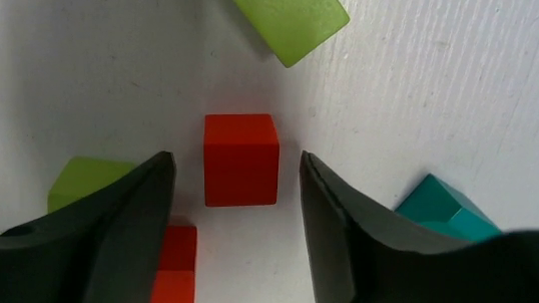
From this camera angle, which side of the teal arch block at column 436, row 205 should you search to find the red cube at column 239, row 142: right or left? -> left
Trading the positions of the red cube at column 239, row 142 and the teal arch block at column 436, row 205, which of them, the teal arch block at column 436, row 205 or the red cube at column 239, row 142, moves to the left? -> the teal arch block
